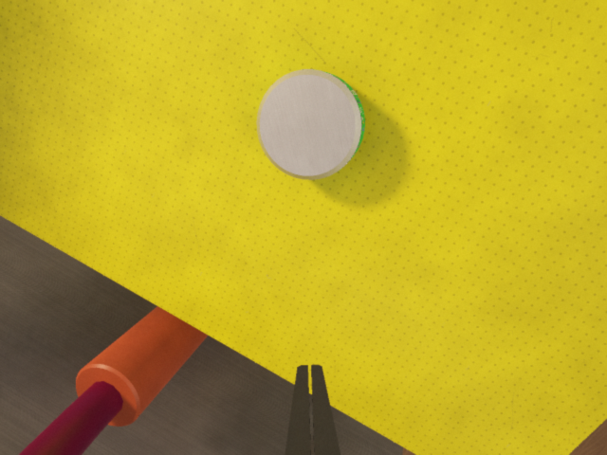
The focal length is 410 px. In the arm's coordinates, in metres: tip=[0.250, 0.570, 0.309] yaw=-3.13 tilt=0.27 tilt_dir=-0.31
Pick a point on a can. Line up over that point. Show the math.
Can: pixel (310, 123)
Spot straight below the gripper: (376, 192)
Error right in the image ≈ -0.049 m
Error up in the image ≈ 0.061 m
Image right, in the arm's axes = (cos(yaw), sin(yaw)) = (cos(-3.13), sin(-3.13)) = (-1.000, -0.012)
Image up, in the arm's axes = (-sin(yaw), cos(yaw)) = (0.012, -1.000)
Move = error right × image right + error up × image up = -0.049 × (-1.000, -0.012) + 0.061 × (0.012, -1.000) = (0.050, -0.060) m
Target = tip + move = (0.250, 0.570) + (0.050, -0.060) = (0.300, 0.510) m
Length of the move = √(0.050² + (-0.060)²) = 0.078 m
Lined up to begin with (within 0.02 m)? 0.078 ≥ 0.02, so no
